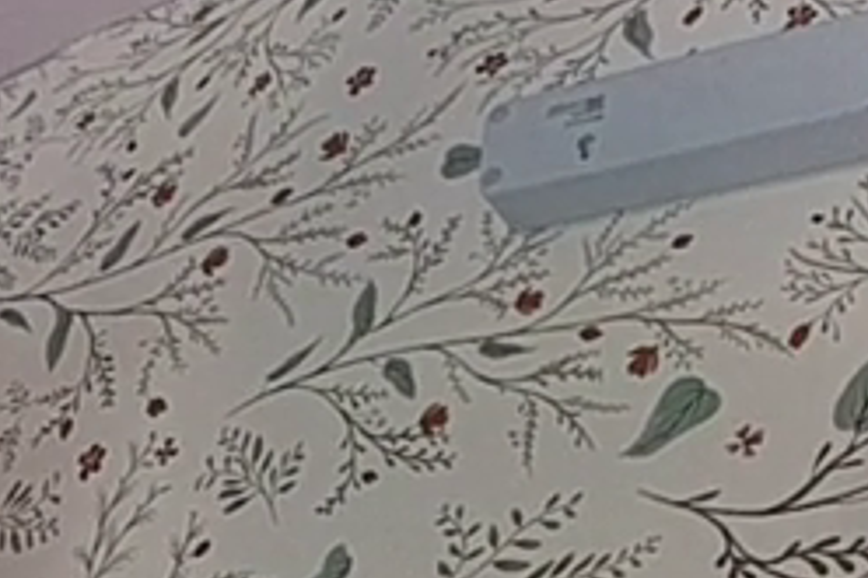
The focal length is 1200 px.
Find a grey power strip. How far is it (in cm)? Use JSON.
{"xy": [866, 85], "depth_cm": 36.9}
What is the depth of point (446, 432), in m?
0.404
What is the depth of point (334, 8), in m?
0.602
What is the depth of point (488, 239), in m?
0.450
